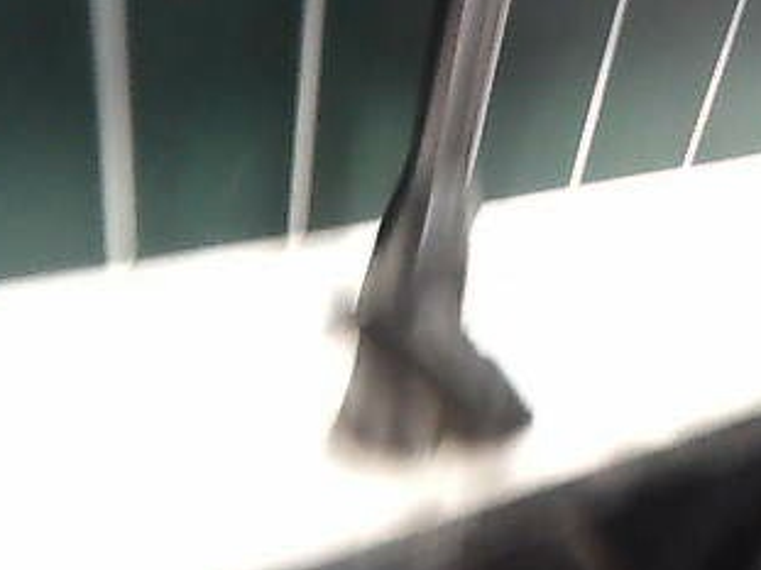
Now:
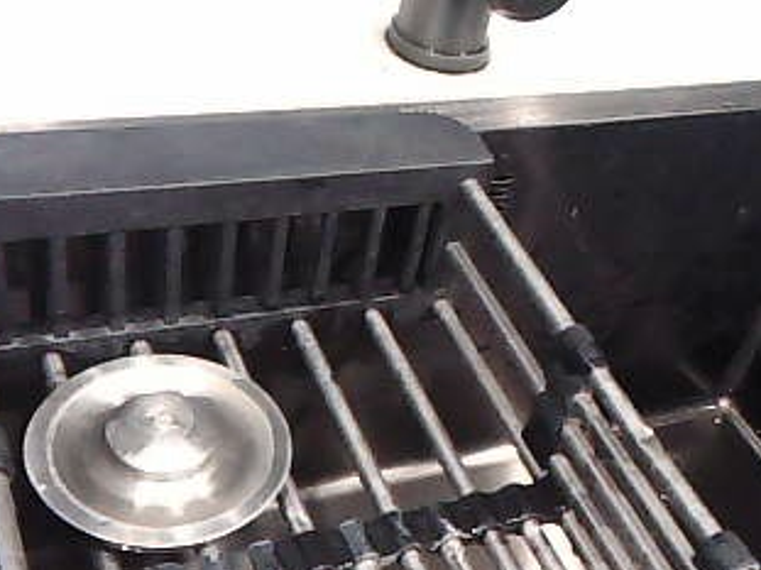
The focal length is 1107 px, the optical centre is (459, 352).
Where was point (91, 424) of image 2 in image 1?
out of view
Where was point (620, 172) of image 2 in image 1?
[584, 535]
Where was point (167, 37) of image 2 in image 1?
[106, 468]
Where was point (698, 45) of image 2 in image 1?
[647, 361]
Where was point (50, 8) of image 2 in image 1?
out of view
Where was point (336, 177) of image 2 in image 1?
out of view
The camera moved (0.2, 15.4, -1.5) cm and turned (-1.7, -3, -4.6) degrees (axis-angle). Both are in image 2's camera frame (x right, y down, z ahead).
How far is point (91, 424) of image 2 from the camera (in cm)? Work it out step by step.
Same point in image 1: out of view, so can't triangulate
Depth by eye ~ 37.3 cm
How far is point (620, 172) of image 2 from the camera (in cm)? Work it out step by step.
Same point in image 1: (584, 535)
Lens distortion: small
Without the rotation = (584, 535) rotated by (1.7, 3, 4.6) degrees = (628, 514)
Parallax in y = 514 - 172 = 342 px
Pixels from centre = 514 - 352 = 162 px
Depth = (focal length * move down - pixels from centre * move ahead) / parallax = (1107 * 15.4 - 162 * (-1.5)) / 342 = (17047.8 - (-243)) / 342 = 17290.8 / 342 = 50.6 cm
